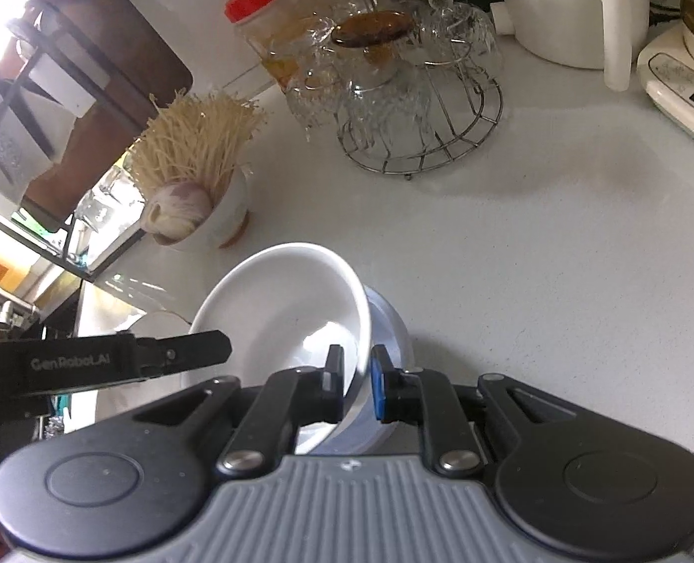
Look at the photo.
> In this image, which is closer: the point at (466, 393) or the point at (399, 240)? Answer in a sentence.
The point at (466, 393) is nearer the lens.
> Of the point at (424, 137) and the point at (564, 198), is the latter farther from the camera?
No.
> How far back from the lens is the point at (455, 429)? Tell me briefly.
Somewhere near 67 mm.
> Report the depth value at the point at (257, 44). Tell me briefly.
367 mm, roughly.
> please estimate depth for the point at (577, 337)
Answer in a sentence.
It's roughly 198 mm from the lens.
> Work out how far the point at (424, 137) is from the point at (399, 240). Answer in a sentence.
That's roughly 103 mm.
